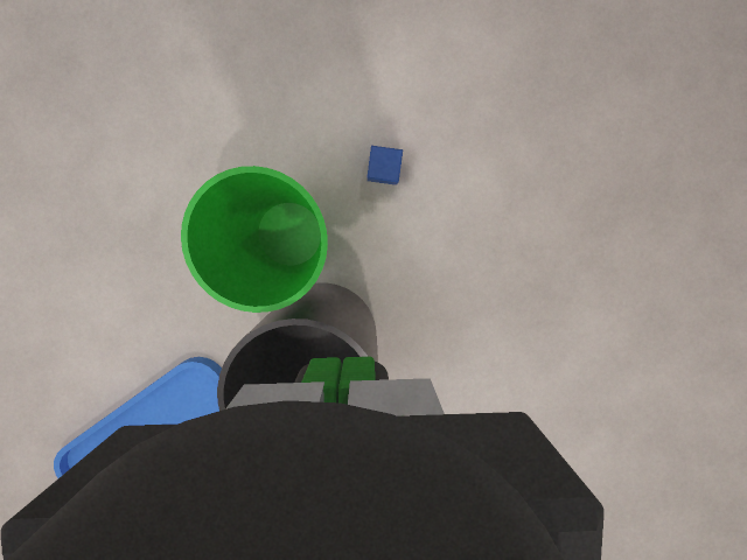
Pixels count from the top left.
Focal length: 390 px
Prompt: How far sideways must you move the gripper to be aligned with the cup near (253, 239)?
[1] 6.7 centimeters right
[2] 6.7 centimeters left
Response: [2] 6.7 centimeters left

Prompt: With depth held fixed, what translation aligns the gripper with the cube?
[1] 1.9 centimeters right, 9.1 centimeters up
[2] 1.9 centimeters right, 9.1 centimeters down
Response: [1] 1.9 centimeters right, 9.1 centimeters up

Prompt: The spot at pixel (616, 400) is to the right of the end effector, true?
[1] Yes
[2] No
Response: [1] Yes

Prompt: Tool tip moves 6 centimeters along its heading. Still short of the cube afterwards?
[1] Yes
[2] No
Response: [1] Yes

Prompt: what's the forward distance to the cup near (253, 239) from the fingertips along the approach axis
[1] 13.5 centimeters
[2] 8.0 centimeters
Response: [1] 13.5 centimeters

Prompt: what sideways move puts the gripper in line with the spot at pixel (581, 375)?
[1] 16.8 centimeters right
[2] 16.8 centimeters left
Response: [1] 16.8 centimeters right

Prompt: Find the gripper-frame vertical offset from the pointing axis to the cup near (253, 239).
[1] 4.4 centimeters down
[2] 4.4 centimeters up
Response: [2] 4.4 centimeters up

